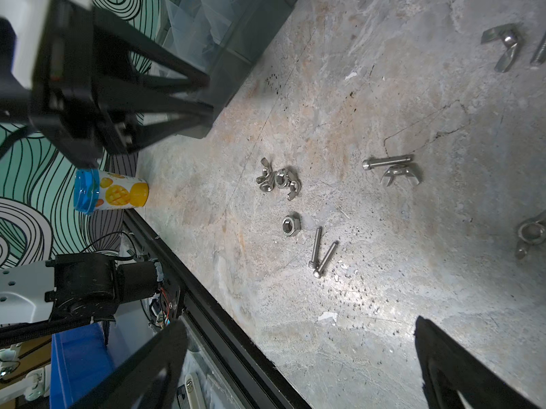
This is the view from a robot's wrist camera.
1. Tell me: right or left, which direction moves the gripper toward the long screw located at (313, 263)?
right
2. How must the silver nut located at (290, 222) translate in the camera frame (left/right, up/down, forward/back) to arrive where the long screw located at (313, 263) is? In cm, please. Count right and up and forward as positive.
(+2.2, -3.3, -2.6)
